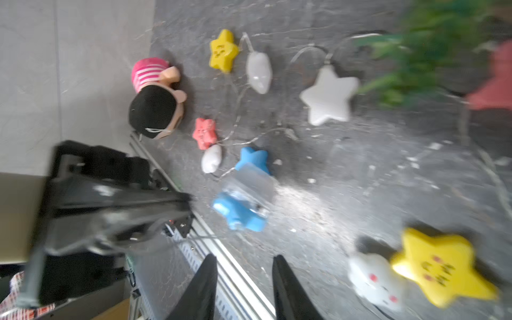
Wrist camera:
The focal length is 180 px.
If this shot were printed on clear film and looked at from the front, would the white star near 326,97 appear on the right or left of the pink star near 205,136?
Answer: right
In a mirror-image copy of this photo, is the white star near 326,97 to the left or right of the pink star near 205,136?
Answer: left
Someone ordered these by distance from the lens, farthest first: the yellow star near 224,50, then the white star near 326,97. Is that correct or wrong?
Answer: correct
